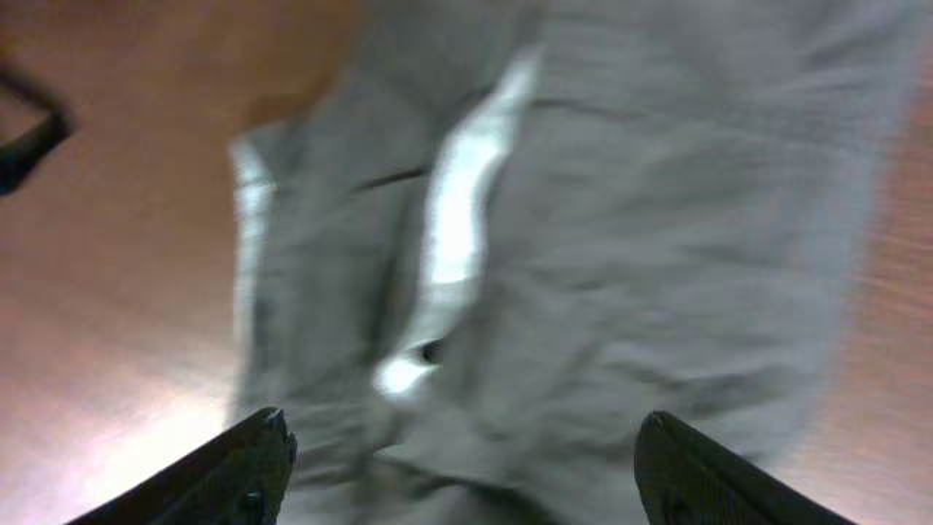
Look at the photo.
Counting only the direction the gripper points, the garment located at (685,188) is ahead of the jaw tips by 16.2cm.
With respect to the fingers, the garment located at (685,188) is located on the right.
